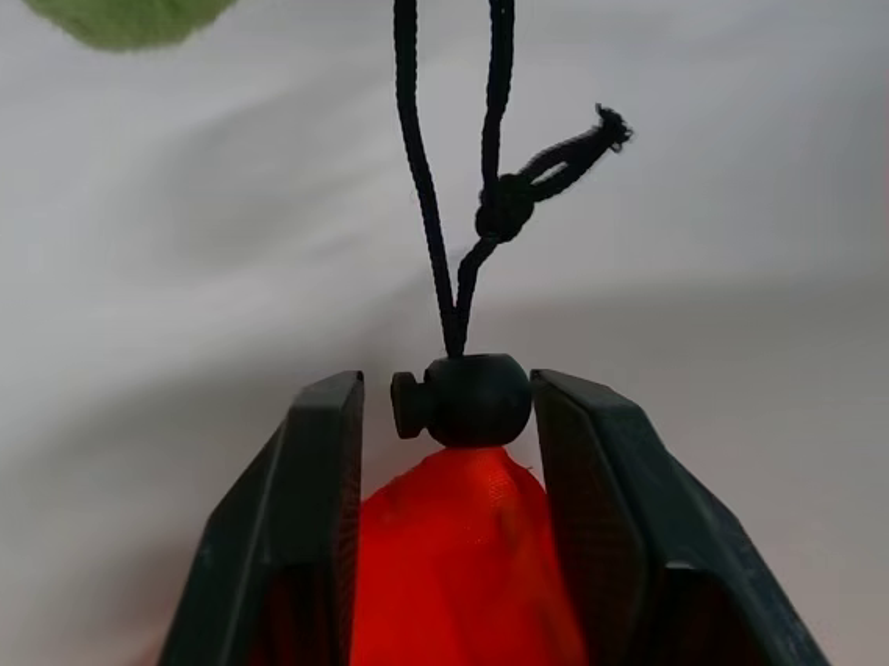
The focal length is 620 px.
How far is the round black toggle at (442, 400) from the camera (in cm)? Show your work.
Real size ≈ 2.3 cm
Endpoints: (392, 400), (530, 400)
Size in pixels = 530 - 392 = 138 px
Distance = focal length × real size / size in pixels = 620 × 2.3 / 138 = 10.3 cm
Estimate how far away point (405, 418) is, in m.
0.105
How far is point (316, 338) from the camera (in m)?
0.149
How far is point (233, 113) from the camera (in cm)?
19.4
